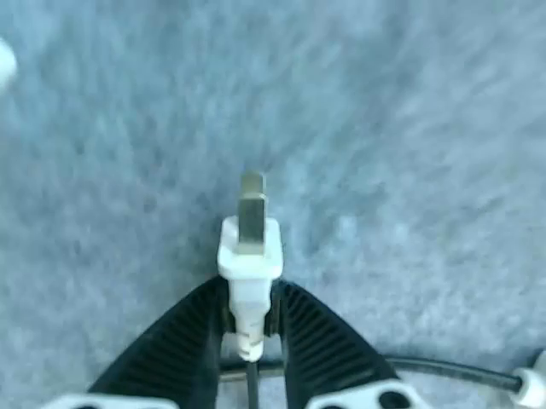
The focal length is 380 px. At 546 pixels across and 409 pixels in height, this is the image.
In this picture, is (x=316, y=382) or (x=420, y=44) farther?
(x=420, y=44)

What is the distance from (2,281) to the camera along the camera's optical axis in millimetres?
118

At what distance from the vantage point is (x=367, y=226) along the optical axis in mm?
126

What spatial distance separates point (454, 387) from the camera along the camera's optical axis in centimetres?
15.0

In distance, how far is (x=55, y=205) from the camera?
0.368 ft

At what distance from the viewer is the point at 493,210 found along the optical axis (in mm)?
129

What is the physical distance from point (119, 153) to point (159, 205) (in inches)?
0.73

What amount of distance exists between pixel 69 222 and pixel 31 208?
11 mm

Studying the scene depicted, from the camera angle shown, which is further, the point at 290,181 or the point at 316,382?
the point at 290,181

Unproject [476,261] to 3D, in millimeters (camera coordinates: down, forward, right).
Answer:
(20, 135, 68)

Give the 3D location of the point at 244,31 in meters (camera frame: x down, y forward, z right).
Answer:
(-0.047, 0.103, -0.010)

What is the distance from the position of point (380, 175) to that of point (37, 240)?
10.5 cm

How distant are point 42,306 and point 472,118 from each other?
0.15 metres

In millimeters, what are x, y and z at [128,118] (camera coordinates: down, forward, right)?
(-24, 107, -43)

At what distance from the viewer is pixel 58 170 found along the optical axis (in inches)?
4.30

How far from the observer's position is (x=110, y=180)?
0.11 meters

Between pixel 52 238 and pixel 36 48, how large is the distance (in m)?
0.05

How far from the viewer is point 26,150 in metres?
0.11

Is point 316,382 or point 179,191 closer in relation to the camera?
point 316,382

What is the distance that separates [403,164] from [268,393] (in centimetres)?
9.3

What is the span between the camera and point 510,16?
4.30 inches
